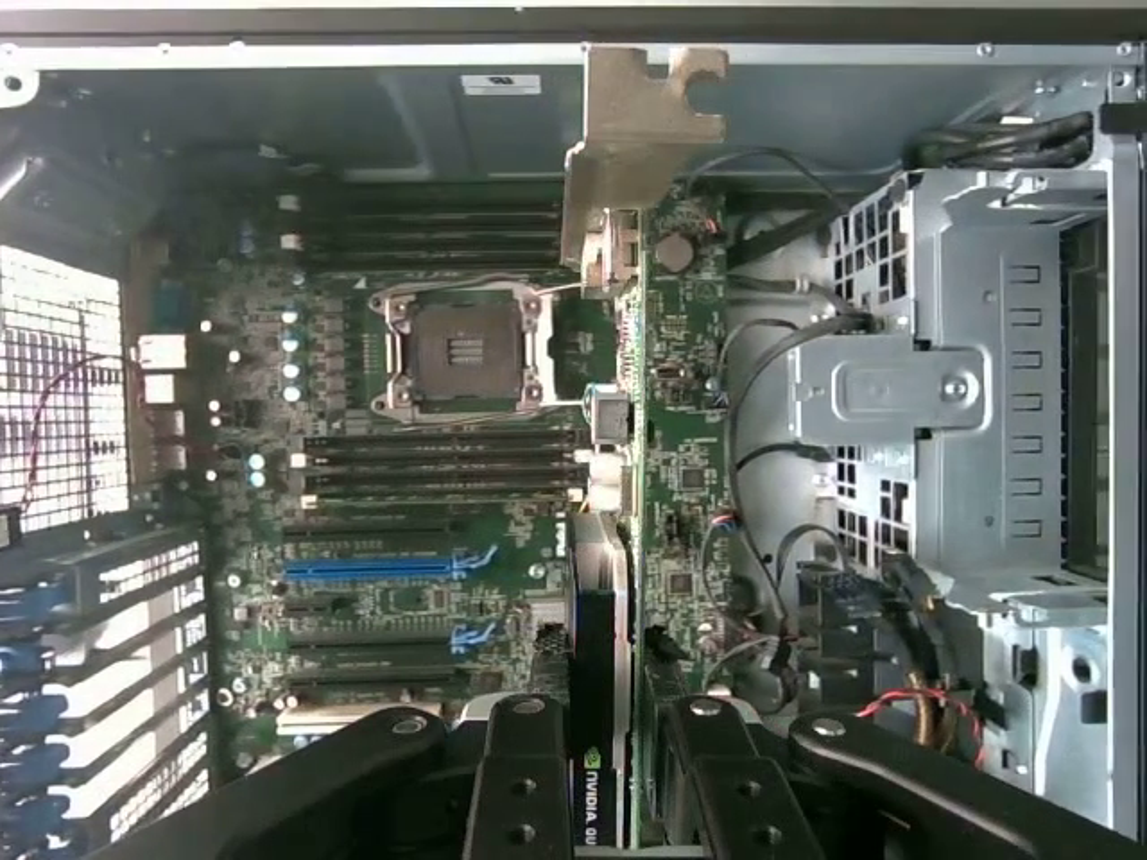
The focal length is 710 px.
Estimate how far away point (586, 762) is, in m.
0.131
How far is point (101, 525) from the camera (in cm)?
31.9
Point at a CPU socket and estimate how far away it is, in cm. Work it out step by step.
Position in the image: (463, 344)
Opposite edges: (386, 352), (544, 349)
Size in pixels = √((544 - 386)² + (352 - 349)²) = 158 px
True size ≈ 8.5 cm
Depth = focal length × true size / size in pixels = 710 × 8.5 / 158 = 38.2 cm
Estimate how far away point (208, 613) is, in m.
0.382
